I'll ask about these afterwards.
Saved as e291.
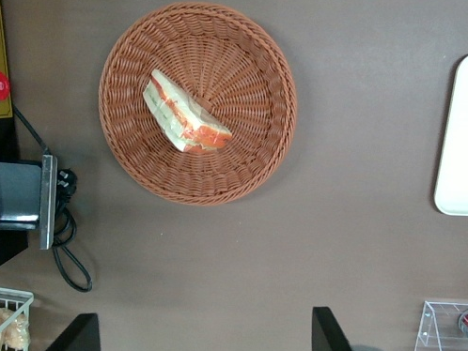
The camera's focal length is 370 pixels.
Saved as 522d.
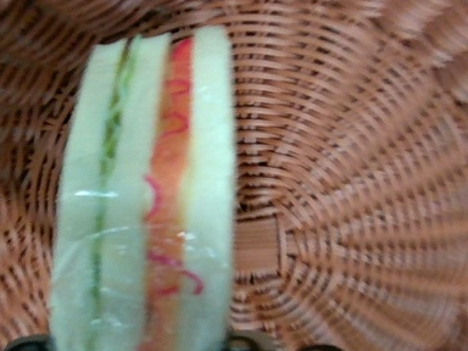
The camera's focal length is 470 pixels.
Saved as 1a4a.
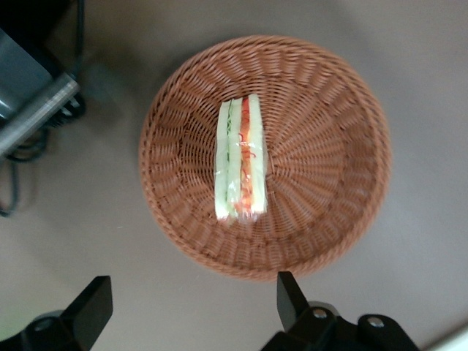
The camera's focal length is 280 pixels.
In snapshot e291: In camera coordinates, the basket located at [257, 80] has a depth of 566 millimetres.
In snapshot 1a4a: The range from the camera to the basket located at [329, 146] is 358 millimetres.
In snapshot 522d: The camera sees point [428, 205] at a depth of 214 millimetres.
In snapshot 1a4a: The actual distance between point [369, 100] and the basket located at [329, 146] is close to 73 millimetres.
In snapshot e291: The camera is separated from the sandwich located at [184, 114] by 489 millimetres.
